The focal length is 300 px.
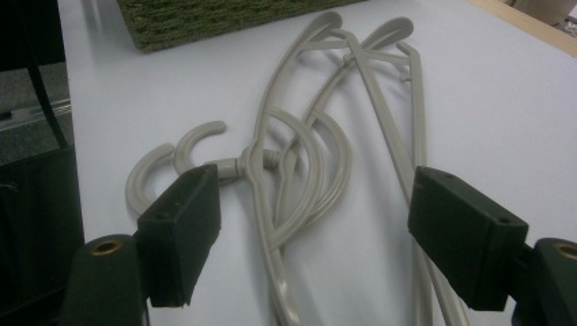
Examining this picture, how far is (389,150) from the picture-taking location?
0.764 feet

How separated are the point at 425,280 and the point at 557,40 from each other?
1.362 feet

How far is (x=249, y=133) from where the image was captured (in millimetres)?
249

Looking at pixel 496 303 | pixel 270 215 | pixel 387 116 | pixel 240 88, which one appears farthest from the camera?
pixel 240 88

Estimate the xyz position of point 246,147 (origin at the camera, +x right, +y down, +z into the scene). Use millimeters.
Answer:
(-32, -12, 232)

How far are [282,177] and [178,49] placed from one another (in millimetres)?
206

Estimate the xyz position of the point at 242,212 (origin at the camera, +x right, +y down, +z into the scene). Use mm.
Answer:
(-31, 34, 203)

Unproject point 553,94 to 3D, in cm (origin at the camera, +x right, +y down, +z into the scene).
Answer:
(26.1, -6.8, 28.9)

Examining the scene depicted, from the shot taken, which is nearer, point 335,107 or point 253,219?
point 253,219

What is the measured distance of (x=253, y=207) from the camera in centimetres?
20.3

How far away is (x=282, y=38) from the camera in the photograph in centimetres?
34.0

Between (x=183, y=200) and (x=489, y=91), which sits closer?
(x=183, y=200)

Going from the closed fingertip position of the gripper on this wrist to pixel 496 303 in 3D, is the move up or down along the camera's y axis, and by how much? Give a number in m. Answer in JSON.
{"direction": "down", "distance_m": 0.029}

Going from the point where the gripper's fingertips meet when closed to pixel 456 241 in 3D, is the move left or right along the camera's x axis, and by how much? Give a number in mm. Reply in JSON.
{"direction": "right", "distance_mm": 37}

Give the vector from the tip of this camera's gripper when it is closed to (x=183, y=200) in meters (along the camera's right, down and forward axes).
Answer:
(-0.036, 0.003, -0.035)

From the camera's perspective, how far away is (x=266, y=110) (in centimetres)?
25.9

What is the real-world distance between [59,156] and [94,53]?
11.6cm

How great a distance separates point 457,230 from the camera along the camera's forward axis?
0.079m

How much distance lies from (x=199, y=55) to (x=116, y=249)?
29.0 cm

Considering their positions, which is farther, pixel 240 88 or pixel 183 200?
pixel 240 88

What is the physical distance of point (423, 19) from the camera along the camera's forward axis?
1.237 feet

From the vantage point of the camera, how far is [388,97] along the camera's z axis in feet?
0.923

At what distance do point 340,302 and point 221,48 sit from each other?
27.9 cm

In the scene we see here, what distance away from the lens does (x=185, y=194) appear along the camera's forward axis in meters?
0.080

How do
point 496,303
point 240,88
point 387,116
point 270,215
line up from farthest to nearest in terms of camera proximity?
point 240,88 → point 387,116 → point 270,215 → point 496,303

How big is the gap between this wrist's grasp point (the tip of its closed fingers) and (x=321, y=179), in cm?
10.4

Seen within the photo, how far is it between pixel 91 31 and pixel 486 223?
0.417 meters
